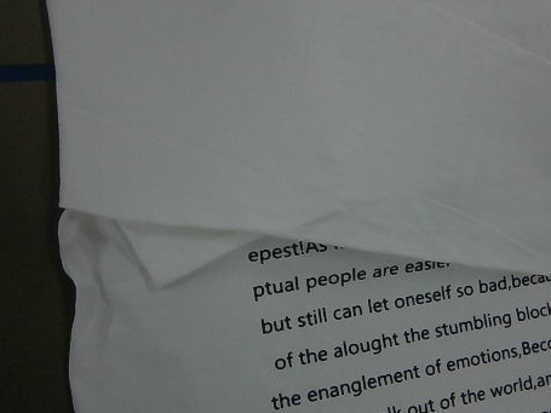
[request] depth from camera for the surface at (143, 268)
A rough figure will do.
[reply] About 33 centimetres
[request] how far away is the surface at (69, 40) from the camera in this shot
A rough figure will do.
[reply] About 34 centimetres
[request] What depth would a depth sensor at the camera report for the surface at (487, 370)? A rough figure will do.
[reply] About 36 centimetres
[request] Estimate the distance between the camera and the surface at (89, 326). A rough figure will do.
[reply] About 32 centimetres
